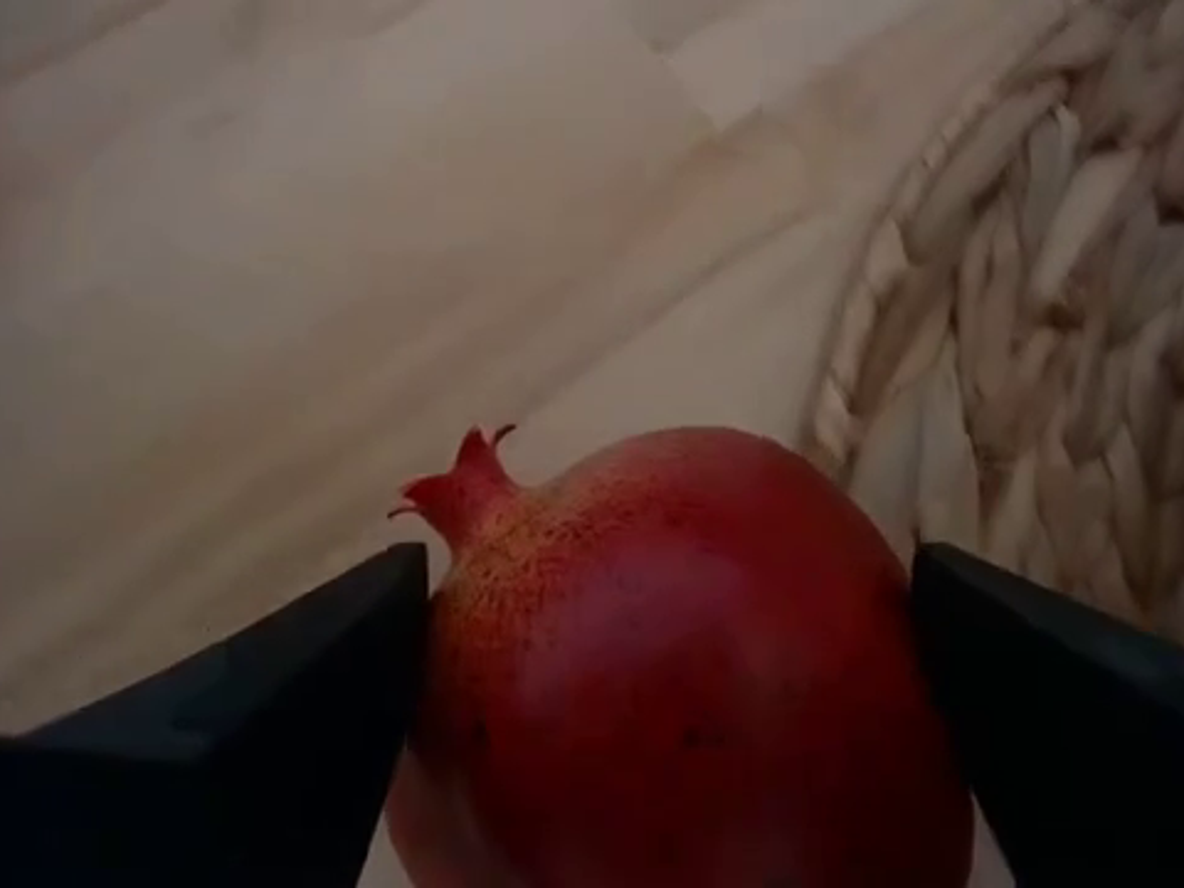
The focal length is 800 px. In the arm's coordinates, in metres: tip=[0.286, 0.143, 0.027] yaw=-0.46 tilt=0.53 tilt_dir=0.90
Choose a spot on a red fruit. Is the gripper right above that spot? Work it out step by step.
Red fruit: pixel (679, 736)
Where the gripper would land: (684, 586)
Gap right in the image ≈ -0.006 m
Gap up in the image ≈ -0.014 m
Image right, in the arm's axes = (cos(yaw), sin(yaw)) = (cos(-0.46), sin(-0.46)) = (0.896, -0.444)
Image up, in the arm's axes = (-sin(yaw), cos(yaw)) = (0.444, 0.896)
Move = gap right · image right + gap up · image up = -0.006 · (0.896, -0.444) + (-0.014) · (0.444, 0.896) = (-0.012, -0.010) m
Goal = tip + move = (0.286, 0.143) + (-0.012, -0.010) = (0.274, 0.133) m
Distance to move = √((-0.012)² + (-0.010)²) = 0.016 m
Lined up (within 0.02 m)? 0.016 < 0.02, so yes
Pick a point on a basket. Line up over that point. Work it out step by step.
Basket: pixel (1116, 309)
Where the gripper would land: (684, 586)
Gap right in the image ≈ 0.087 m
Gap up in the image ≈ 0.050 m
Image right, in the arm's axes = (cos(yaw), sin(yaw)) = (cos(-0.46), sin(-0.46)) = (0.896, -0.444)
Image up, in the arm's axes = (-sin(yaw), cos(yaw)) = (0.444, 0.896)
Move = gap right · image right + gap up · image up = 0.087 · (0.896, -0.444) + 0.050 · (0.444, 0.896) = (0.100, 0.006) m
Goal = tip + move = (0.286, 0.143) + (0.100, 0.006) = (0.386, 0.149) m
Distance to move = √(0.100² + 0.006²) = 0.100 m
Lined up to begin with (within 0.02 m)? 0.100 ≥ 0.02, so no
